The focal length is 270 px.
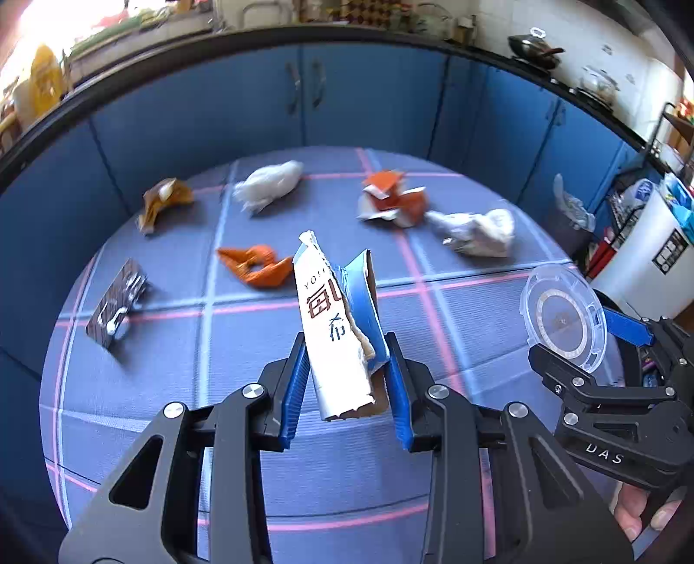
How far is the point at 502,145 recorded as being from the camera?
42.33 inches

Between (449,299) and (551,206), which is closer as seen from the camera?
(449,299)

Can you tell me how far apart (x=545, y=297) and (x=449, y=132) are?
126.5 cm

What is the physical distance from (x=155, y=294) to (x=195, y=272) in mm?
42

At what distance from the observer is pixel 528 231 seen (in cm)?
25.1

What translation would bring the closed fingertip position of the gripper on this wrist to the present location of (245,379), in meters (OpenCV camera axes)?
(-0.063, 0.028, 0.020)

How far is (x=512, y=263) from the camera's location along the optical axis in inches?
8.65

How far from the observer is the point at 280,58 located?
0.336m

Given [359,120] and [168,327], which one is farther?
[359,120]

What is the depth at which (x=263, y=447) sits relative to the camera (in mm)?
64

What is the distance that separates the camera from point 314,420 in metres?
0.139

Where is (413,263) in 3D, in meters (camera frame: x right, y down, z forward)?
(0.055, -0.013, 0.214)

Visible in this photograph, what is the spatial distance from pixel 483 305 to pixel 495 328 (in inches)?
0.83

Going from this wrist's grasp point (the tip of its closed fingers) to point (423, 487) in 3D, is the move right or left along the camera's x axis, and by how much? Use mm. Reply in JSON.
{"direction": "right", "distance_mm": 45}

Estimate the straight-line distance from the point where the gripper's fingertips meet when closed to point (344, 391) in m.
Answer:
0.048

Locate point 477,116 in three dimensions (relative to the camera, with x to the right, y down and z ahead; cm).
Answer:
(67.5, -83.4, 106.5)

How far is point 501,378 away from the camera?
155 millimetres

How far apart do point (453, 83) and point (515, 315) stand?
1120 mm

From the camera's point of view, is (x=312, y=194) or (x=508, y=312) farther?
(x=312, y=194)

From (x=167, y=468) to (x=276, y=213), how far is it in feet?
0.756

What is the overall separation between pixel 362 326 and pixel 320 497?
10.3 centimetres

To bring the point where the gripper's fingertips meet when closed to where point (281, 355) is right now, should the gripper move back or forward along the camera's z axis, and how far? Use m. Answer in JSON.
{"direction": "forward", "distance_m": 0.032}

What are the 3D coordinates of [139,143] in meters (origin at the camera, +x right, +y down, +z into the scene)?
(-0.288, -0.190, 0.254)

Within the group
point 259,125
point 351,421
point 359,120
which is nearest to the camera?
point 351,421

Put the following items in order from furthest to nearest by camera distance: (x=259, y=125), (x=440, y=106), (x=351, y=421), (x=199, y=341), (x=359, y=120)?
(x=440, y=106) → (x=359, y=120) → (x=259, y=125) → (x=199, y=341) → (x=351, y=421)

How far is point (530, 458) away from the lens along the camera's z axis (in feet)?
0.145

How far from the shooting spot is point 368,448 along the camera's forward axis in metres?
0.130
